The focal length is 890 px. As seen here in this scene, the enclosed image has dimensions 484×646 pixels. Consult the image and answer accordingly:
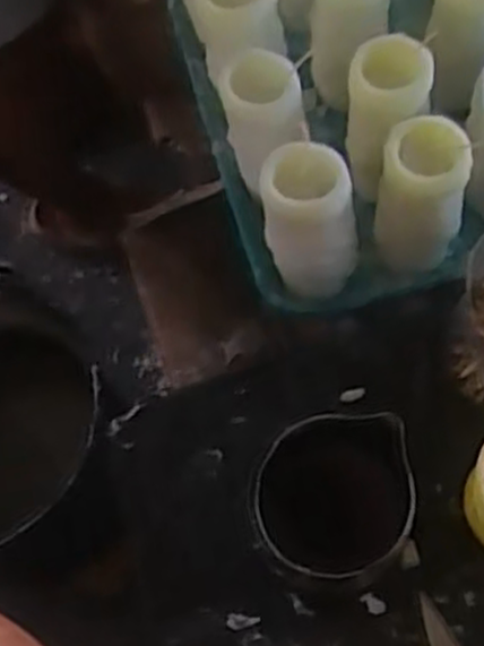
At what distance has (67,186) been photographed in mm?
1538

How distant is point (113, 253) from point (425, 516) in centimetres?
105.3

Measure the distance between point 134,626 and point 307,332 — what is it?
0.223m

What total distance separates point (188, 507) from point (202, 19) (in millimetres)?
315

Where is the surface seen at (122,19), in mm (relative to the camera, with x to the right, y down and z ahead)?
(-176, -450, 1398)

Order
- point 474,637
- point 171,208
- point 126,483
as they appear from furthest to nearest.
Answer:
point 171,208 → point 126,483 → point 474,637

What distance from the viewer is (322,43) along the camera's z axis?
636 millimetres

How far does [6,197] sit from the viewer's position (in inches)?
61.32

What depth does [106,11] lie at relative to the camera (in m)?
1.404

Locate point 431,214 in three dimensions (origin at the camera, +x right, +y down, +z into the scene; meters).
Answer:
(0.116, -0.065, 0.545)

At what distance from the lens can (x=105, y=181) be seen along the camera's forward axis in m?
1.518

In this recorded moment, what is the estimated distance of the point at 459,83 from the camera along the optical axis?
0.604 meters

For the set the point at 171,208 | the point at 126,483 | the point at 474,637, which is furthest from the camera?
the point at 171,208

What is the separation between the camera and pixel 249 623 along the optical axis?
492 millimetres

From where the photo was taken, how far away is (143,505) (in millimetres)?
525

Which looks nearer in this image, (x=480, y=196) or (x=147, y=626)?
(x=147, y=626)

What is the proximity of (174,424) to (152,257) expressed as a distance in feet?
2.588

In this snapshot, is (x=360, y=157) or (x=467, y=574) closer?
(x=467, y=574)

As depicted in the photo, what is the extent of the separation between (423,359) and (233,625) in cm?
19.5

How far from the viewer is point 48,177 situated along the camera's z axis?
1.555 meters

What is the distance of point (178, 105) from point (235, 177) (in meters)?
0.885

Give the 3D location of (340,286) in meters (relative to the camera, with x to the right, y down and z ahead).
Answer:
(0.068, -0.023, 0.603)

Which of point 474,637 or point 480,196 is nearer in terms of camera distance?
point 474,637
